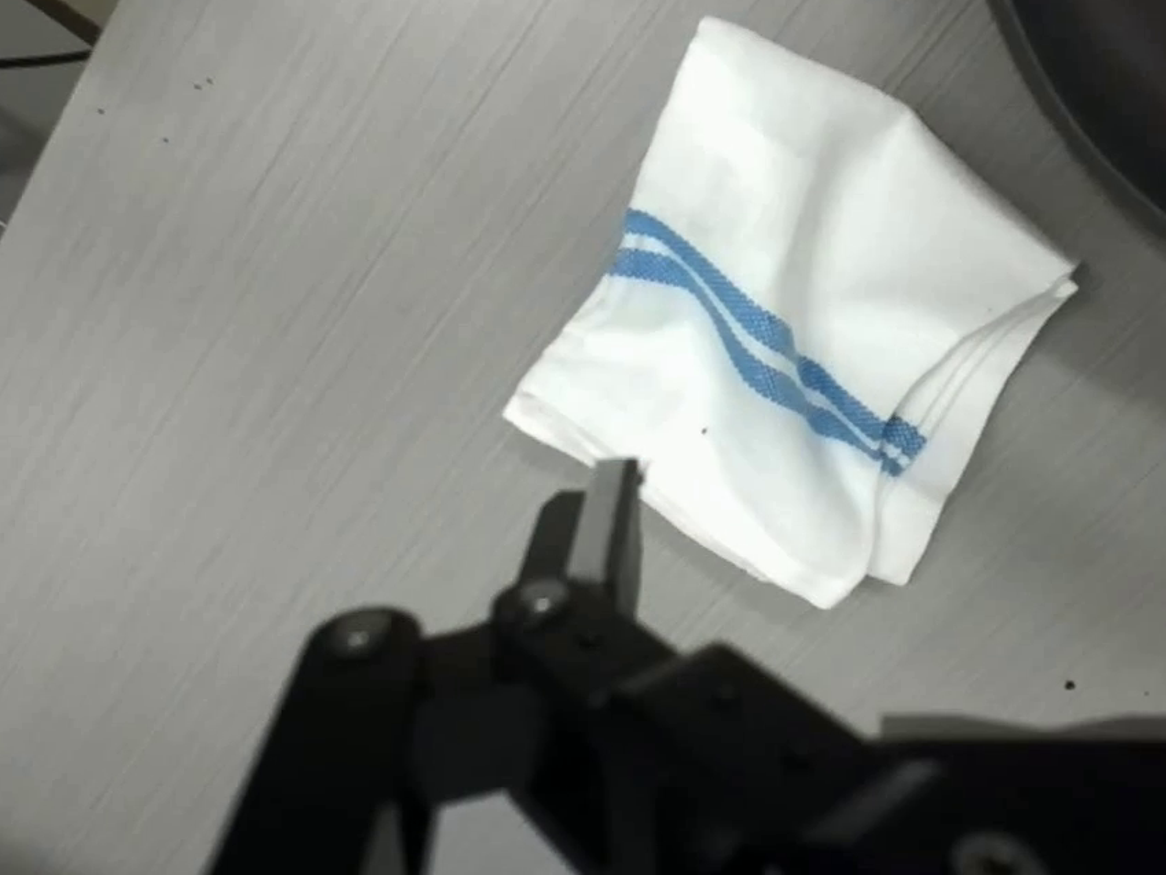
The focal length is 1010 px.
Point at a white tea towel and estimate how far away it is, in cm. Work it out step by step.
Location: (784, 355)
Edge pixels: (676, 524), (912, 112)
Size in the image = √((912 − 676)² + (524 − 112)²) = 475 px
Physical size ≈ 17.3 cm
Depth = focal length × physical size / size in the image = 1010 × 17.3 / 475 = 36.8 cm
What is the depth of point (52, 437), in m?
0.387
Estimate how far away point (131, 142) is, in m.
0.341
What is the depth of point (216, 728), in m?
0.442
